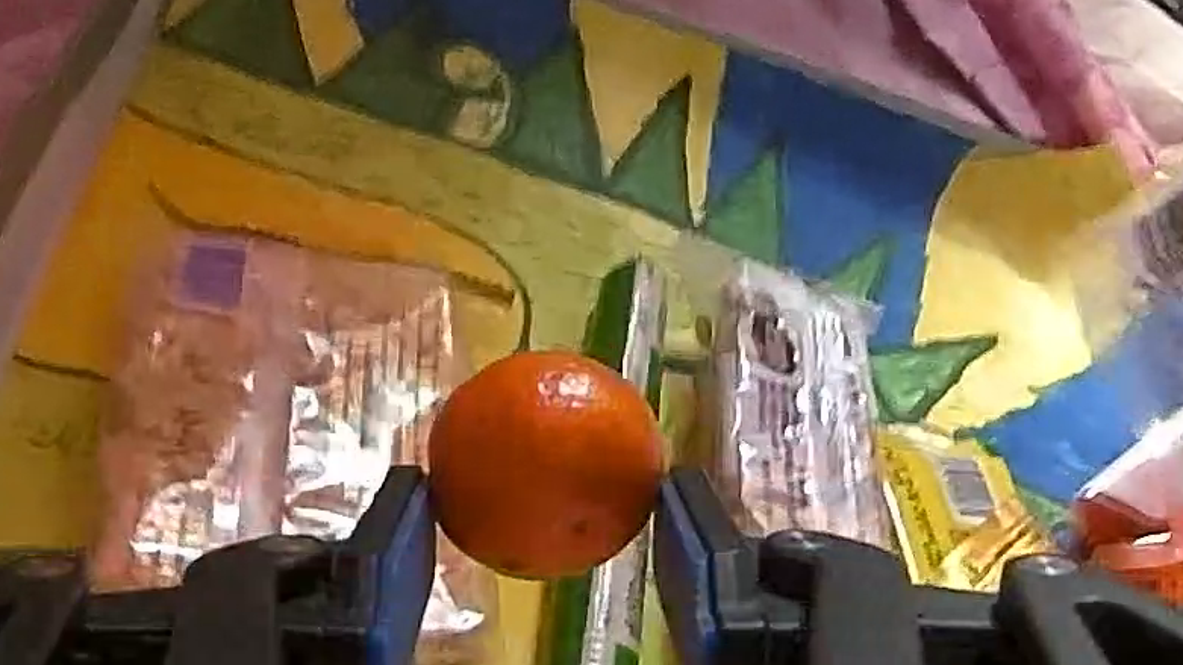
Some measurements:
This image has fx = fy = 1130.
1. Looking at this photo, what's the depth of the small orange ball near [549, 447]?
14.0 cm
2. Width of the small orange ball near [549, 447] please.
3.0 cm
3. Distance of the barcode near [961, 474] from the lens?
27.1 cm
